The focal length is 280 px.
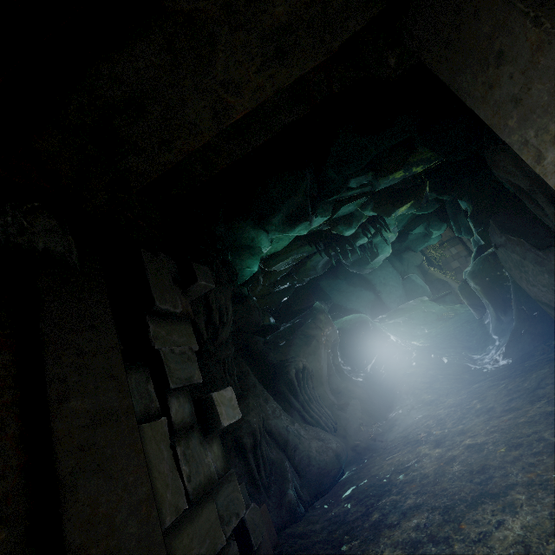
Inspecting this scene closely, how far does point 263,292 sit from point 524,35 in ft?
77.8

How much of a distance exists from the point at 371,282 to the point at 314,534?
78.2ft

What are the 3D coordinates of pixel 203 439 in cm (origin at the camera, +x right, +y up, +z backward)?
(-64, -139, -239)

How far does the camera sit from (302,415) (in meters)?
7.36

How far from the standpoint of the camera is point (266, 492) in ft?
14.2

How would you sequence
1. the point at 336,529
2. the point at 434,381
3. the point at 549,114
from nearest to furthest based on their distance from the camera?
the point at 549,114 < the point at 336,529 < the point at 434,381

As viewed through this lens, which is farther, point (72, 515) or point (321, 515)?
point (321, 515)

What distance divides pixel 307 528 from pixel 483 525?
2496 millimetres

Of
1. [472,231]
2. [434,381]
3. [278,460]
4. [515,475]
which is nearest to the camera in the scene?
[515,475]

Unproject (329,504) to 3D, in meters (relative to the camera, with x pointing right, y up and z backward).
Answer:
(0.87, -3.82, -4.68)

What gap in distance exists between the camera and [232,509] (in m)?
2.38

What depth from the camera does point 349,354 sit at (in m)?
12.8

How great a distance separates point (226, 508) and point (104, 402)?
158 centimetres

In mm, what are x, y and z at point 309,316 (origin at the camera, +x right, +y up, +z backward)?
(1185, -1445, -10391)

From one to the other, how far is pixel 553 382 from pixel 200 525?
5649mm

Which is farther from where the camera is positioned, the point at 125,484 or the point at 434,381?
the point at 434,381

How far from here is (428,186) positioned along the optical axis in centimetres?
1662

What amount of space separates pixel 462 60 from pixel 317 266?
21821mm

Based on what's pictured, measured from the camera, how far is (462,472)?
3.48 meters

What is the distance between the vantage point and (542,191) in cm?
375

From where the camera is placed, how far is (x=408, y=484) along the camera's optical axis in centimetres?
390

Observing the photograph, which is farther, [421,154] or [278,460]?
[421,154]

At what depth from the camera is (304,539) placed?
3.66m
